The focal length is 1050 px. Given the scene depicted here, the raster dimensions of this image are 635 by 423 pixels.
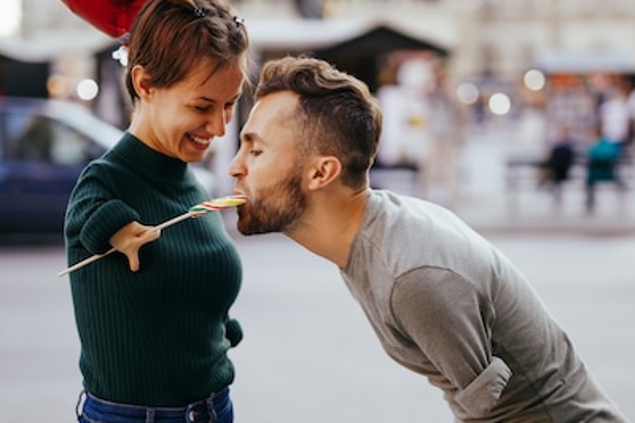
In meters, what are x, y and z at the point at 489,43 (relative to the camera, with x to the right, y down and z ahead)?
(12.13, -11.84, 74.26)

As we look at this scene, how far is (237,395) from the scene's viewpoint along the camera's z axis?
594 cm

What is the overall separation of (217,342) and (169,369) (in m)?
0.15

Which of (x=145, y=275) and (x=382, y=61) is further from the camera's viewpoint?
(x=382, y=61)

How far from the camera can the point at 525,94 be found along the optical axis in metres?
46.2

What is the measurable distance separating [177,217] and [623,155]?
1595 centimetres

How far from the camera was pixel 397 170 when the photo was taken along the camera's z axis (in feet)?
55.5

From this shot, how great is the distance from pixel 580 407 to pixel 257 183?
765mm

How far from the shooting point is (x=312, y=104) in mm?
1971

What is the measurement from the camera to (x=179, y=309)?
2.06 metres

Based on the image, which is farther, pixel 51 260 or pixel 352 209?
pixel 51 260

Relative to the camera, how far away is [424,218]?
1.94m

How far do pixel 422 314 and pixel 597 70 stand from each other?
127 feet

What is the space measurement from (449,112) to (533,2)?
60189mm

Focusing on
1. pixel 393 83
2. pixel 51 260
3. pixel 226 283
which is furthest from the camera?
pixel 393 83

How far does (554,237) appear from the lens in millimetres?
13543

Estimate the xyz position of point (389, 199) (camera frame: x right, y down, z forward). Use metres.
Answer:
(0.14, -0.02, 2.02)

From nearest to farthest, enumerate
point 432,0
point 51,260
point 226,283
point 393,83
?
point 226,283
point 51,260
point 393,83
point 432,0

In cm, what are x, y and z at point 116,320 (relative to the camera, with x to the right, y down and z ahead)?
(-39, 21, 202)

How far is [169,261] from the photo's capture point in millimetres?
2042

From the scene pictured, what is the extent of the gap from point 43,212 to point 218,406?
10533 millimetres

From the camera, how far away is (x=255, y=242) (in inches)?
527

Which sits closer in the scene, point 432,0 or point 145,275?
point 145,275
